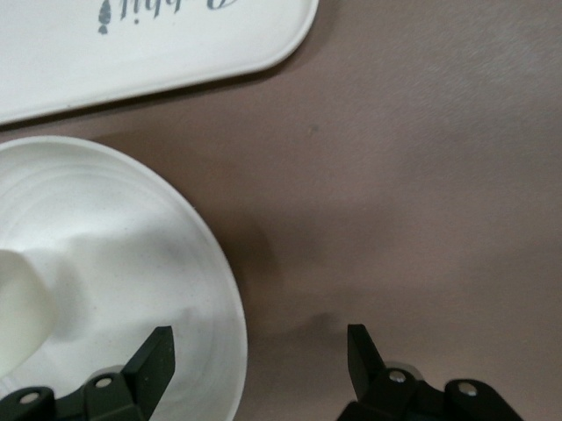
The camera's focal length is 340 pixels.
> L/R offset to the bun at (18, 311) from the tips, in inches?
With respect to the gripper tips, the lateral displacement of the bun at (18, 311) is 5.0 inches left.
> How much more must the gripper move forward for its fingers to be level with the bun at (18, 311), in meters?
Measured along the approach axis, the fingertips are short of the bun at (18, 311) by 0.013 meters.
